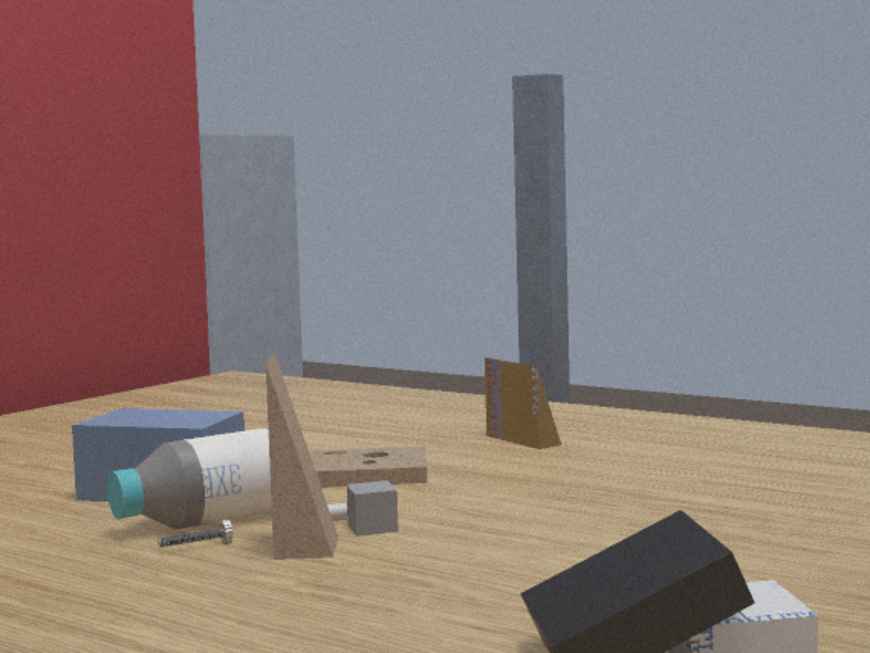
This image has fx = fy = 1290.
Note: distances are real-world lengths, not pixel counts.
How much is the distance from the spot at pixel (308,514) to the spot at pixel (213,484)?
0.091 m
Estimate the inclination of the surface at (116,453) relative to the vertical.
0 degrees
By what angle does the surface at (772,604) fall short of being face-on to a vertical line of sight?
0 degrees
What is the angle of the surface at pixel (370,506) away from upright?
0 degrees
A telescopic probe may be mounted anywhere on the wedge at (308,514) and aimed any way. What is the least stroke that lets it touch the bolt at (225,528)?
0.028 m
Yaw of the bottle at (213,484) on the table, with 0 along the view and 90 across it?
58 degrees
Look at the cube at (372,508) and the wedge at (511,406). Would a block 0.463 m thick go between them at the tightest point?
No
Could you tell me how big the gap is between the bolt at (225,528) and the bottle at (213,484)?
0.024 m
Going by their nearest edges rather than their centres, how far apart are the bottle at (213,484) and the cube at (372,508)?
0.041 m
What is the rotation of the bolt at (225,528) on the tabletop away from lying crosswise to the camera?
26 degrees
